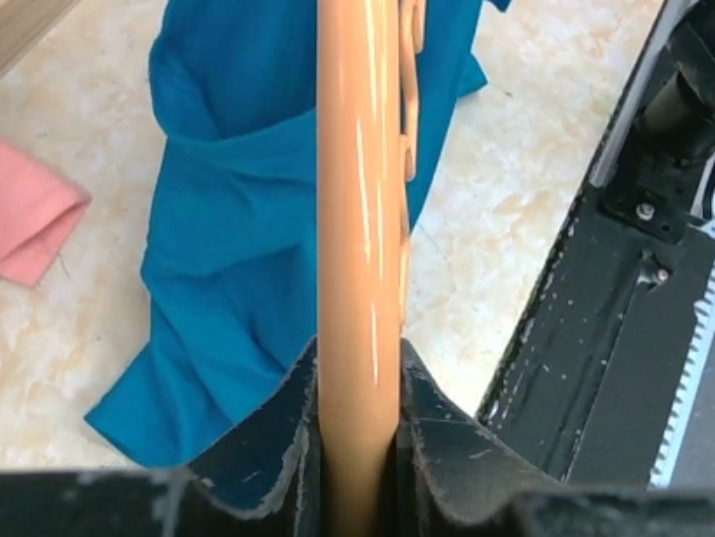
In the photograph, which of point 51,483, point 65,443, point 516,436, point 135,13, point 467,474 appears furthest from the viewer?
point 135,13

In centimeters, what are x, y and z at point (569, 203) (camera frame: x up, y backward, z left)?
(5.1, -53.8, -16.7)

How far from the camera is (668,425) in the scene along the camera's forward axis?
0.471 metres

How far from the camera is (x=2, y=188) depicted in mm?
433

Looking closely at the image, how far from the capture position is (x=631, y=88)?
596mm

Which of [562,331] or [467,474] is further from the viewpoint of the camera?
[562,331]

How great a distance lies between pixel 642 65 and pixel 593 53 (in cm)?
4.6

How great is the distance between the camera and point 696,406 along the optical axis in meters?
0.480

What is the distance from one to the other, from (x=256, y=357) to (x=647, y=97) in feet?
1.379

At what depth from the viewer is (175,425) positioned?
0.392m

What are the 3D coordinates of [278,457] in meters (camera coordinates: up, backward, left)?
(-0.024, -0.086, 0.010)

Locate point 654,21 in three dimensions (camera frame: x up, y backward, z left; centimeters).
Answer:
(23.2, -63.8, -28.0)

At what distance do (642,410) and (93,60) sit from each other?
478 mm

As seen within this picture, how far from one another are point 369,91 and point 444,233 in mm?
419

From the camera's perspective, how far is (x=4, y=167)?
0.433 meters

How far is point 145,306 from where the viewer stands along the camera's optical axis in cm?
45.0

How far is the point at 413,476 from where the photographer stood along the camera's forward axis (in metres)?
0.081

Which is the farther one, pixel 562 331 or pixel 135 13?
pixel 135 13

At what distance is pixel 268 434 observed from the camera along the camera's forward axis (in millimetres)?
93

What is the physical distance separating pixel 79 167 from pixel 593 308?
1.261 feet

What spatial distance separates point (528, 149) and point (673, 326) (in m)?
0.176

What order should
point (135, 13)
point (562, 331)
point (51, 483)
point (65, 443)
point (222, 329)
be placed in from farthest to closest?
1. point (135, 13)
2. point (562, 331)
3. point (65, 443)
4. point (222, 329)
5. point (51, 483)

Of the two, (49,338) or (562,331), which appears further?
(562,331)
